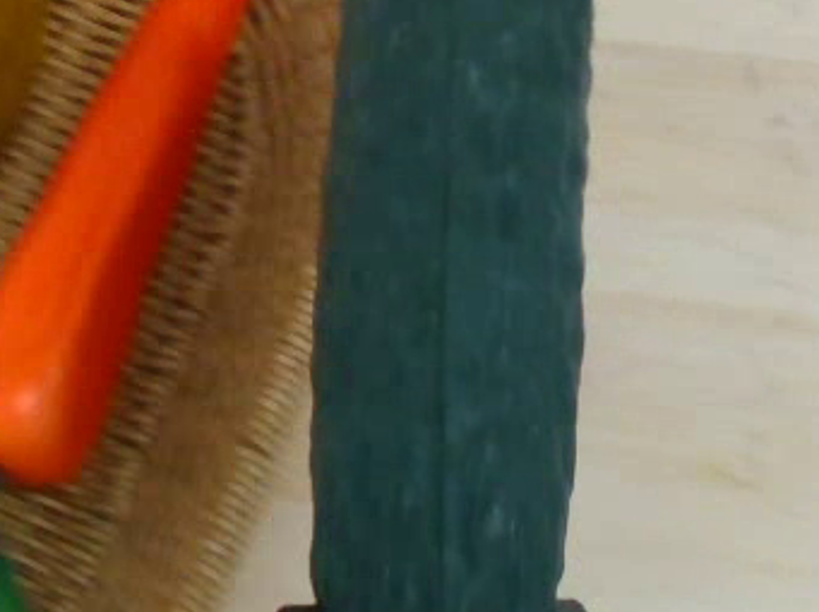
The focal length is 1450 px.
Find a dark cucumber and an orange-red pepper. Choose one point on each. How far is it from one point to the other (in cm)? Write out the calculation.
Dark cucumber: pixel (450, 270), depth ≈ 17.4 cm
Orange-red pepper: pixel (34, 370), depth ≈ 35.2 cm
Gap in the image plane ≈ 7.0 cm
Depth gap = 35.2 - 17.4 = 17.8 cm
Straight-line distance = √(gap in the image plane² + depth gap²) = √(7.0² + 17.8²) = 19.1 cm
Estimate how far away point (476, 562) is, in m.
0.17
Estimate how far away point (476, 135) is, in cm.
17.6
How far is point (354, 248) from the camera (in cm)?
18.2
